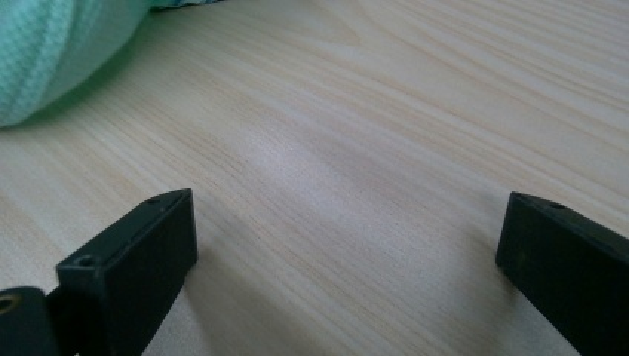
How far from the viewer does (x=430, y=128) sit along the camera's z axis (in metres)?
0.120

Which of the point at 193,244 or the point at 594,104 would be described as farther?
the point at 594,104

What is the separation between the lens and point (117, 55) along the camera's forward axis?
138 millimetres

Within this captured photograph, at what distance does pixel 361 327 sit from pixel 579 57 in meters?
0.145

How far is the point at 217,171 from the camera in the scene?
4.41 inches

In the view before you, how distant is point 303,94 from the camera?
12.8cm

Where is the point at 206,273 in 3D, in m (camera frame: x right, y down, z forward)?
(-0.032, 0.029, 0.096)

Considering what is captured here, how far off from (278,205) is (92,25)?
9.0 centimetres

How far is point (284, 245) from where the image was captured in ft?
0.328

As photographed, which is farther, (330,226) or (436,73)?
(436,73)

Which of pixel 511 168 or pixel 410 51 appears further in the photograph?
pixel 410 51

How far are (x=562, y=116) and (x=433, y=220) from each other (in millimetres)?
71

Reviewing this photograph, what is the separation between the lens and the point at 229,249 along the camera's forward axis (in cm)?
9.9

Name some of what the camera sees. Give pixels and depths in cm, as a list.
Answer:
- pouch (51, 51): 10.6 cm

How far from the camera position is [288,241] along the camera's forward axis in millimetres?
101

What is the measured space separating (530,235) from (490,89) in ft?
0.251

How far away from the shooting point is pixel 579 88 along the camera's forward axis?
0.129 metres

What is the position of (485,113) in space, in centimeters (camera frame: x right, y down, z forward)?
(6.6, -2.5, 12.3)
